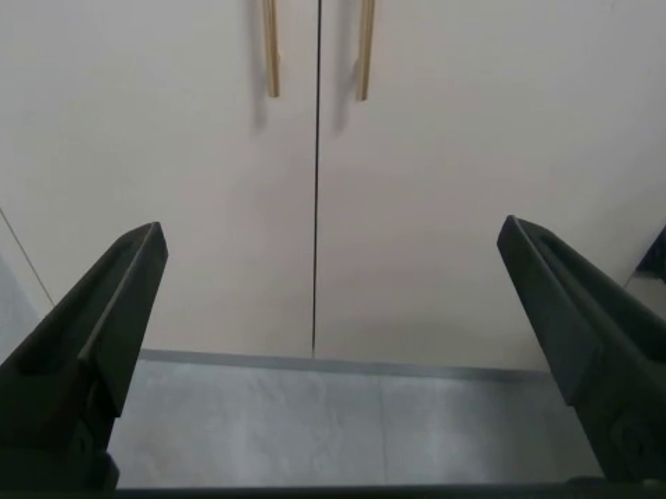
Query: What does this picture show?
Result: A gripper's two dark fingers are open in front of a pair of closed, pale cabinet doors with gold-toned handles, above a grey floor.
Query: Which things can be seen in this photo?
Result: Two pale cabinet doors, two gold-toned bar handles, a grey floor and two dark gripper fingers are in view.
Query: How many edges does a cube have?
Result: Twelve edges
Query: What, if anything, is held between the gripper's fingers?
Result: Nothing
Query: Pixel column 486, row 68 and the cabinet doors at column 468, row 208: which one is nearer to the camera?
Result: pixel column 486, row 68
